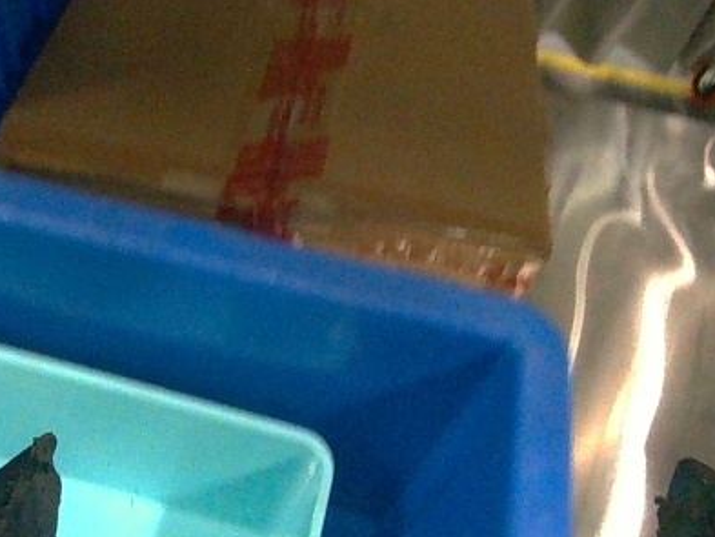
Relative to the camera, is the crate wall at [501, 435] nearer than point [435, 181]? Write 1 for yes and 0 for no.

1

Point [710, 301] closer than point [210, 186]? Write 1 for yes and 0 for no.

0

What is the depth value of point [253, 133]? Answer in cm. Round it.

about 51 centimetres

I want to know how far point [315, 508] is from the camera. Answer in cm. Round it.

about 25 centimetres

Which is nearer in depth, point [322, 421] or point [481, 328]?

point [481, 328]

